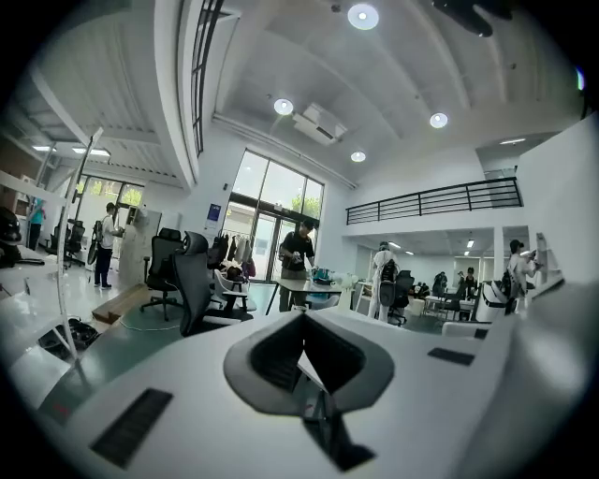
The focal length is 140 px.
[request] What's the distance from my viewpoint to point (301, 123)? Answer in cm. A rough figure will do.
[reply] About 360 centimetres.
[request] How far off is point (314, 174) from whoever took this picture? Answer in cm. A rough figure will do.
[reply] About 534 centimetres.
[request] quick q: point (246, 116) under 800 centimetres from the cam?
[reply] Yes.
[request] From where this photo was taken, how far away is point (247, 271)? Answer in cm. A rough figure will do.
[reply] About 384 centimetres.
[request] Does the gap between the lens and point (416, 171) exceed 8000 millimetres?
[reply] No.
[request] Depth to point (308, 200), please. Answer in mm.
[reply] About 5510 millimetres.
